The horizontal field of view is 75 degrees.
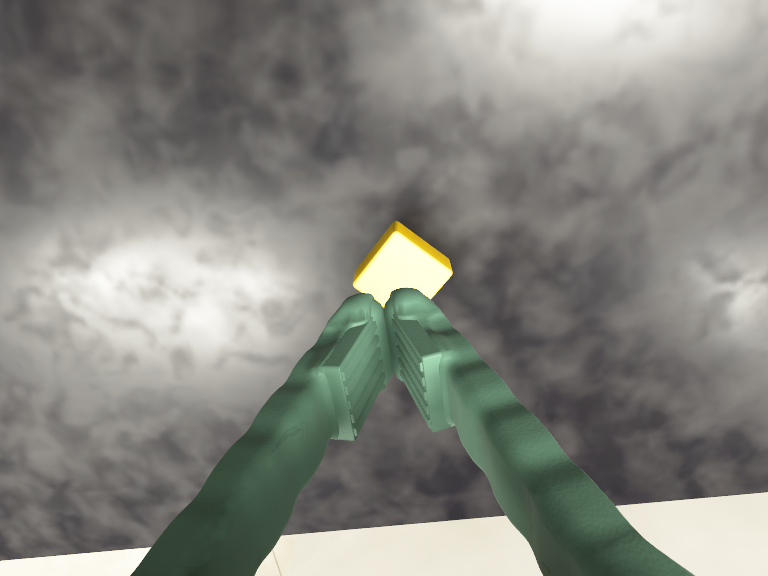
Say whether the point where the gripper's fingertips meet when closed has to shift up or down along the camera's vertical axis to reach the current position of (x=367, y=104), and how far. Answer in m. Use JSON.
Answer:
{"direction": "up", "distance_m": 0.132}

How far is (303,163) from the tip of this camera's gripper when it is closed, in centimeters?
19.7

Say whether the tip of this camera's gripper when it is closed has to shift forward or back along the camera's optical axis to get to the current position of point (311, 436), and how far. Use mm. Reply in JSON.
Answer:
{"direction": "back", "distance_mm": 49}

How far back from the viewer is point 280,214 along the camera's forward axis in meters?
0.352

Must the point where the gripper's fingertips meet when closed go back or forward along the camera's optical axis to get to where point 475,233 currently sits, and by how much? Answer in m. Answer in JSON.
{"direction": "forward", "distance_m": 0.177}

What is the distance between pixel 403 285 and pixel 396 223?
0.140 ft

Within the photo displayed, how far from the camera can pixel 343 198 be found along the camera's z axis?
0.346 m

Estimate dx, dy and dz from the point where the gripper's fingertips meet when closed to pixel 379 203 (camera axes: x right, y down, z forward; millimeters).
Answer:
(-5, -73, 171)

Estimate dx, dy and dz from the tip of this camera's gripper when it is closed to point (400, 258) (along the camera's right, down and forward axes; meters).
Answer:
(0.009, -0.034, 0.156)

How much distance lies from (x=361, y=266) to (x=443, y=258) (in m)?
0.057

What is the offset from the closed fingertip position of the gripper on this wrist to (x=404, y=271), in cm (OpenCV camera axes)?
(1.2, -2.6, 16.0)

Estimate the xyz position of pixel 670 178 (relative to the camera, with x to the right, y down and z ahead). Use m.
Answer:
(0.190, -0.073, 0.335)

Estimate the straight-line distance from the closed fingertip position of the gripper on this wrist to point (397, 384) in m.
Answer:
0.238

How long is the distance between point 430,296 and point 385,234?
0.172 feet

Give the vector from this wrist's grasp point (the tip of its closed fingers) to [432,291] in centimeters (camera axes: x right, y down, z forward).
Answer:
(3.1, -1.3, 16.5)

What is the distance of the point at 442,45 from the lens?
307 millimetres

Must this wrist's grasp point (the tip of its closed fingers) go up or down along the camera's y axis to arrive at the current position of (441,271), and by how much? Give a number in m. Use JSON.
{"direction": "up", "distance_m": 0.026}

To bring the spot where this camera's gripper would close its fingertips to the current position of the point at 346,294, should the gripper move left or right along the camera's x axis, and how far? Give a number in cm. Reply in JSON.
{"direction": "left", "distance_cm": 3.0}

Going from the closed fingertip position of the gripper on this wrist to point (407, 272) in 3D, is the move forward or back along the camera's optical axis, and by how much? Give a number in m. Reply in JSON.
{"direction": "forward", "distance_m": 0.160}

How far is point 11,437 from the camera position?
43.7cm
